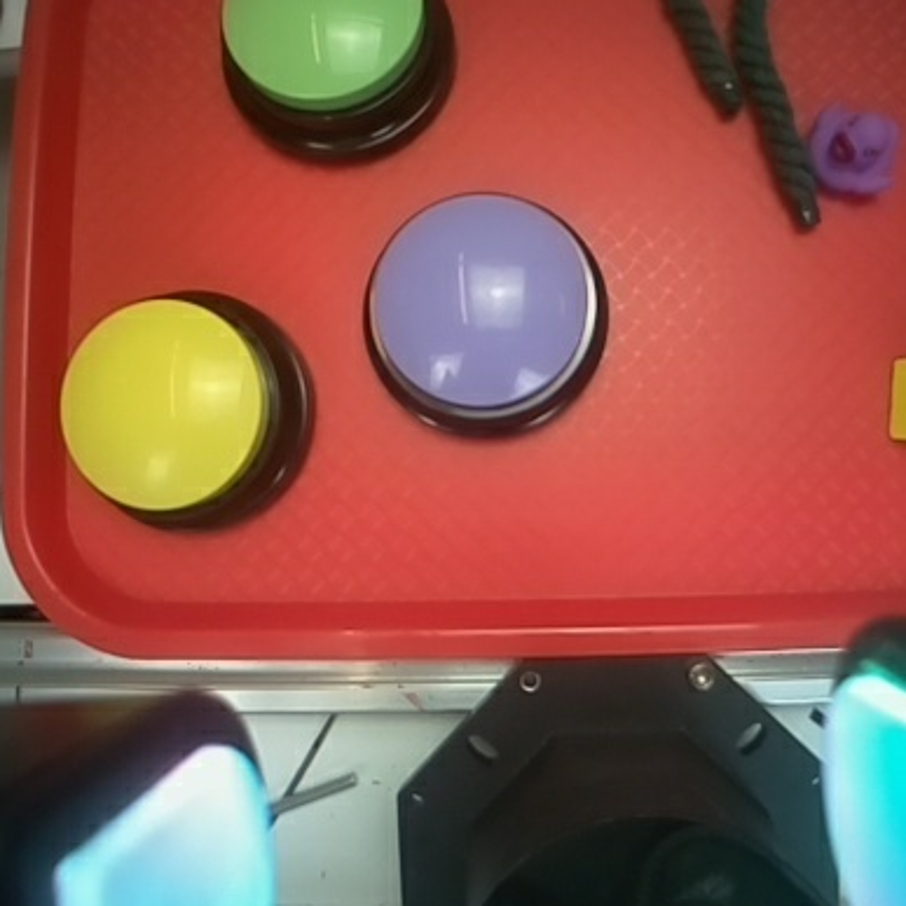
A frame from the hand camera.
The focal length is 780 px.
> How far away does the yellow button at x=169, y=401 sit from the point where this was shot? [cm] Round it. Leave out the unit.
25
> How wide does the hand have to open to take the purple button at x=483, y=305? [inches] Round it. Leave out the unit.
3
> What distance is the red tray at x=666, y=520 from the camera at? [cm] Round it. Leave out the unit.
29
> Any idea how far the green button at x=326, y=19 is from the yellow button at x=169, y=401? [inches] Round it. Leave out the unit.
6
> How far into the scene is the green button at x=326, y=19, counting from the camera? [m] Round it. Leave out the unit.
0.26
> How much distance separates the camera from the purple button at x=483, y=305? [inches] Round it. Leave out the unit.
10
